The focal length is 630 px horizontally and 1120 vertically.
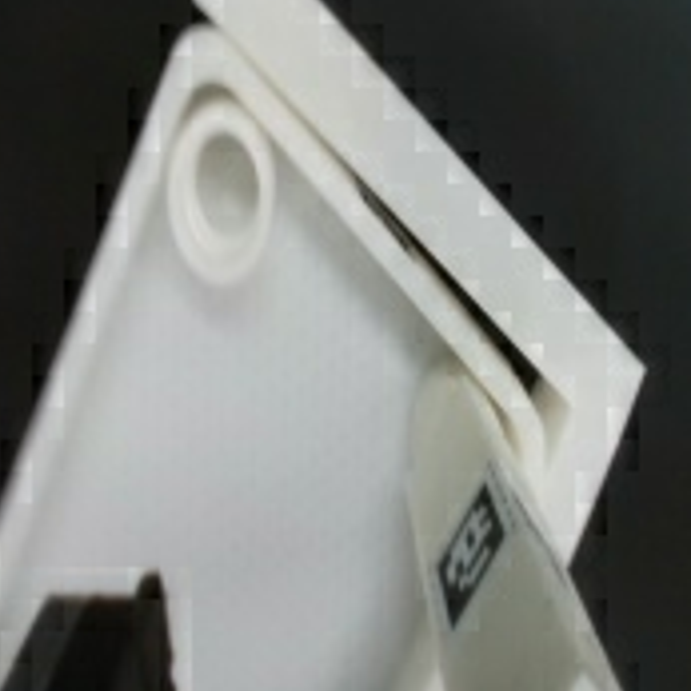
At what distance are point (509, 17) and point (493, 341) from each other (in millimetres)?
68

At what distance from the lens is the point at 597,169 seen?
23.9 centimetres

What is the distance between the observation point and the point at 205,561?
0.254 metres

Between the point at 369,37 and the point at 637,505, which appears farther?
the point at 637,505

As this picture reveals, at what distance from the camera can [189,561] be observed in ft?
0.831

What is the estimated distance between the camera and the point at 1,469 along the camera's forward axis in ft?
0.807

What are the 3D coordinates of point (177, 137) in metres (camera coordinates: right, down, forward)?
(-0.053, -0.037, 0.204)

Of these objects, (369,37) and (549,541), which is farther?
(369,37)

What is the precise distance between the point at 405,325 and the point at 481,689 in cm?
10.8

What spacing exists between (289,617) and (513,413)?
0.102m

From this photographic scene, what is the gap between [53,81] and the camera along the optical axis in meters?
0.226

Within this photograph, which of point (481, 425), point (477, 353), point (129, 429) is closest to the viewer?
point (481, 425)

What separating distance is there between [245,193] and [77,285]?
0.210 feet

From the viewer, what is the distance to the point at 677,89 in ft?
0.773

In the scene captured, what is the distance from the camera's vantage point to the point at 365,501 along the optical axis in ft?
0.829

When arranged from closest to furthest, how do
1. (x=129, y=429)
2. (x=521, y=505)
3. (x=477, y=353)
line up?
(x=521, y=505) < (x=477, y=353) < (x=129, y=429)

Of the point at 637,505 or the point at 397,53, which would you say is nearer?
the point at 397,53

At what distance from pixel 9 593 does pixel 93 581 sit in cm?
2.9

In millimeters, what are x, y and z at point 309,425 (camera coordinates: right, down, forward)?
(-14, 17, 247)

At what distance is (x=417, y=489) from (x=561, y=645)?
0.093 meters

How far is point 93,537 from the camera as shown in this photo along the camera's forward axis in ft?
0.819

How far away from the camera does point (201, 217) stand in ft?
0.716

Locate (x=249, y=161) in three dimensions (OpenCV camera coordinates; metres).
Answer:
(-0.034, -0.037, 0.228)
